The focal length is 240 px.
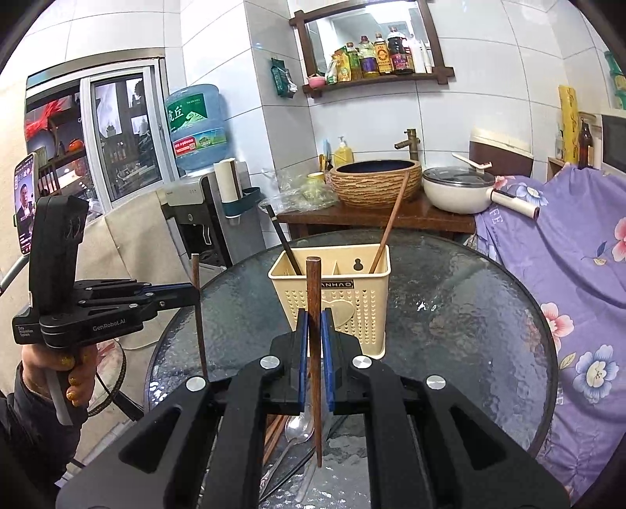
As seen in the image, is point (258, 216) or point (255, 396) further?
point (258, 216)

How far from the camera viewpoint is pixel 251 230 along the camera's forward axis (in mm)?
1150

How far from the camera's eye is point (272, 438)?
23.3 cm

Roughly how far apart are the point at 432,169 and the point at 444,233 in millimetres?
256

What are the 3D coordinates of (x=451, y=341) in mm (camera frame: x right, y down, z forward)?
(220, 141, 316)

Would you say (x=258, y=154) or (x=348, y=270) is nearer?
(x=348, y=270)

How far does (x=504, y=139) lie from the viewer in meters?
0.649

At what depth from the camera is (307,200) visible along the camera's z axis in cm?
102.6

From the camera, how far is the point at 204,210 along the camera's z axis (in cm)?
91.6

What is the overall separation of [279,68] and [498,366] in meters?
1.266

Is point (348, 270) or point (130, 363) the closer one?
point (348, 270)

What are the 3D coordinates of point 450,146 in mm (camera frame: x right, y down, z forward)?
(670, -512, 944)

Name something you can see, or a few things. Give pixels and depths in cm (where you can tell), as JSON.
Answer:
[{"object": "water dispenser", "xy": [196, 219]}, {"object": "spoon", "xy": [299, 427], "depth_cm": 23.8}]

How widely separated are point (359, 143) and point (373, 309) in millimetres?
1107

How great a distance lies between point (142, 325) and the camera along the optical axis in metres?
0.136

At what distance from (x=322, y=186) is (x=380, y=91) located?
1.946 feet

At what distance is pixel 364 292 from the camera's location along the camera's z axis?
0.266 meters

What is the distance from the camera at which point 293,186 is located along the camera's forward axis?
3.349 feet
